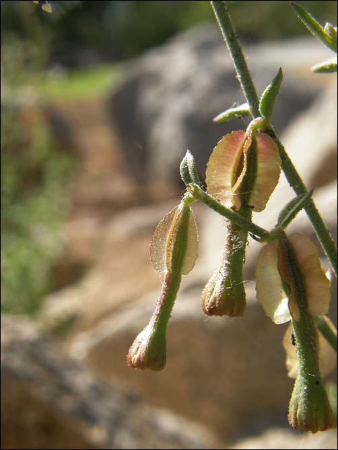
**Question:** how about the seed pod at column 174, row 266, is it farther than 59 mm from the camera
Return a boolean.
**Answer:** true

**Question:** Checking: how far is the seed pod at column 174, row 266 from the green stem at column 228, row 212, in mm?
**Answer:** 10

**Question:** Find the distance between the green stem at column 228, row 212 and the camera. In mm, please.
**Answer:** 89

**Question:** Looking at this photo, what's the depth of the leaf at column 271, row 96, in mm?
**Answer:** 94

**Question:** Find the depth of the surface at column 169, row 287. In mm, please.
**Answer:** 94

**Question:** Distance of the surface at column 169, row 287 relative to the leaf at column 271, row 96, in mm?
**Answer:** 25

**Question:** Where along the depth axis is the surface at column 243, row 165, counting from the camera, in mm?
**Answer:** 94

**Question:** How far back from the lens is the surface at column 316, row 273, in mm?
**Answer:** 92

